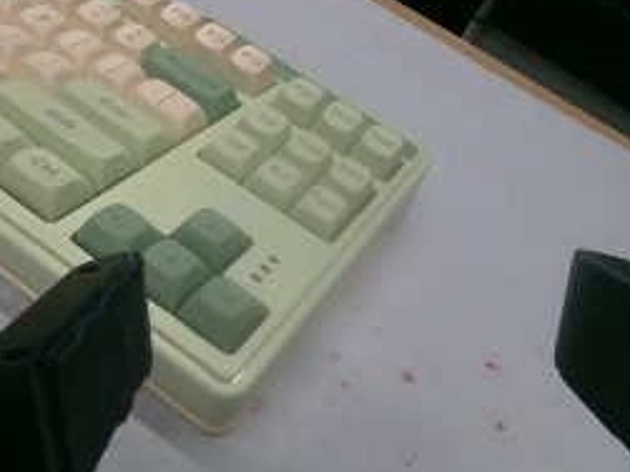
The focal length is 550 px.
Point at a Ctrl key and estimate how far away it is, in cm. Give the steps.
Location: (38, 179)
Endpoints: (11, 158), (77, 208)
Apparent size = √((77 - 11)² + (208 - 158)²) = 83 px
Real size ≈ 2.3 cm
Distance = focal length · real size / apparent size = 550 · 2.3 / 83 = 15.2 cm
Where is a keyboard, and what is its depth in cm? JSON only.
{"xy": [79, 121], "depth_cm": 17.6}
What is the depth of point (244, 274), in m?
0.167
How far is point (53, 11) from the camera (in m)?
0.211
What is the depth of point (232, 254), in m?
0.167
